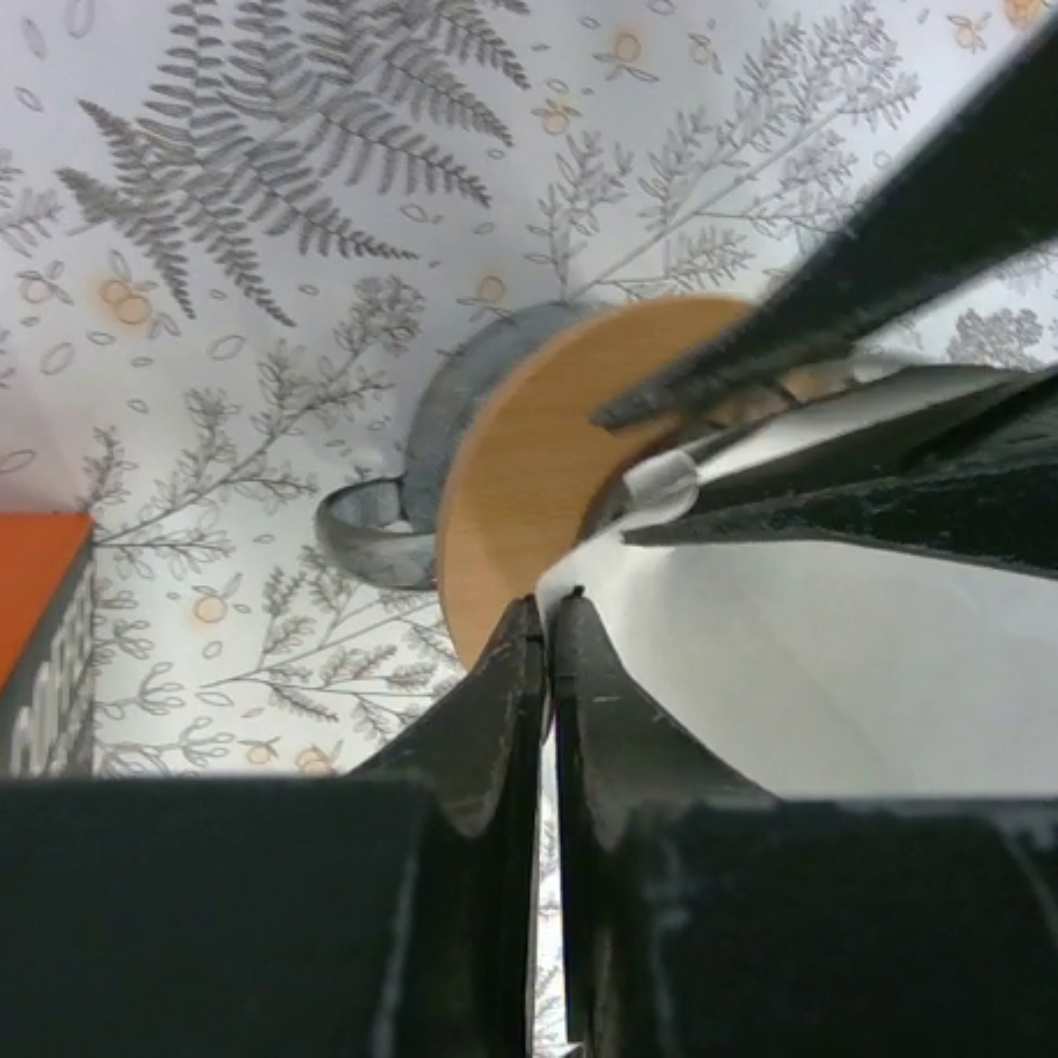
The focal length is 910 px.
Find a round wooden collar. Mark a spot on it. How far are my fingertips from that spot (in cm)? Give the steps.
Where the fingertips would meet: at (550, 625), depth ~ 14.9 cm
Round wooden collar: at (531, 468), depth ~ 20.2 cm
Ahead = object depth - fingertip depth = 20.2 - 14.9 = 5.3 cm
Right of the fingertips ~ -0.5 cm
Down from the fingertips ~ -2.8 cm
Total distance = sqrt(ahead**2 + right**2 + down**2) = sqrt(5.3**2 + (-0.5)**2 + (-2.8)**2) = 6.0 cm
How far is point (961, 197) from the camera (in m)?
0.09
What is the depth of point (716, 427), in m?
0.16
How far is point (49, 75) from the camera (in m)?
0.24
